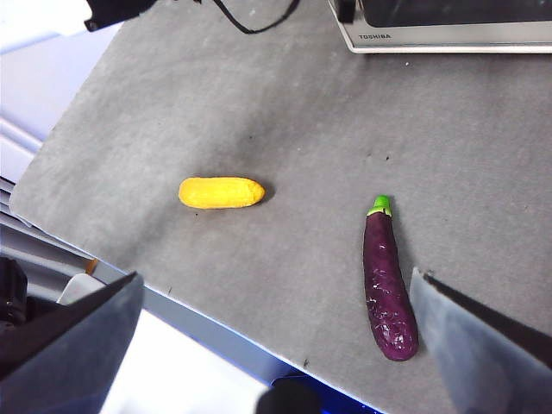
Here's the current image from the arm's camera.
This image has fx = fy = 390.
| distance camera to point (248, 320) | 451mm |
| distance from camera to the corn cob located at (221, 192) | 501mm |
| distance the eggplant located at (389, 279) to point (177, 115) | 480mm |
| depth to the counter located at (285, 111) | 563mm |
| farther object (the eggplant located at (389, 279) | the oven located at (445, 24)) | the oven |
